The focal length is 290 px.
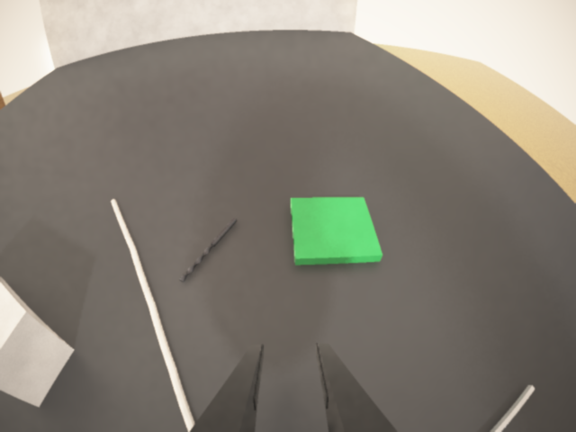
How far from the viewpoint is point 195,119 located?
320mm

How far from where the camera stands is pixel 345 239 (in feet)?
0.608

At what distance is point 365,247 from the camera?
0.593ft

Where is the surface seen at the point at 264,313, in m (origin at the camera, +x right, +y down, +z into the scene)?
(-0.013, 0.053, 0.155)

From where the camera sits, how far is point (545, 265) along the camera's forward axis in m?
0.174

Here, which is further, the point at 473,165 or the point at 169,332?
the point at 473,165

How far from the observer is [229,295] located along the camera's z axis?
0.531 feet

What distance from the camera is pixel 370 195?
227mm

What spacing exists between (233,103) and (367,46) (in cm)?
51.8

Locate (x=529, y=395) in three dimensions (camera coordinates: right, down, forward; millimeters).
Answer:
(136, 101, 103)

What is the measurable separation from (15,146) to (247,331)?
1.506 ft

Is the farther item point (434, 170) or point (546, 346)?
point (434, 170)

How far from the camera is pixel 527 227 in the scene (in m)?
0.205

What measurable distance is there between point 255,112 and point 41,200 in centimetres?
25.5

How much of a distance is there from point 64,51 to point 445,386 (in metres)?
1.197

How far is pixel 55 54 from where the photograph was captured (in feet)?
2.212

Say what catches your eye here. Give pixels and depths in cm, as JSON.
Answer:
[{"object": "tile", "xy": [333, 231], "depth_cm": 19.0}]

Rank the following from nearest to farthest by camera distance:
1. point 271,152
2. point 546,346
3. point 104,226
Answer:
point 546,346 → point 104,226 → point 271,152
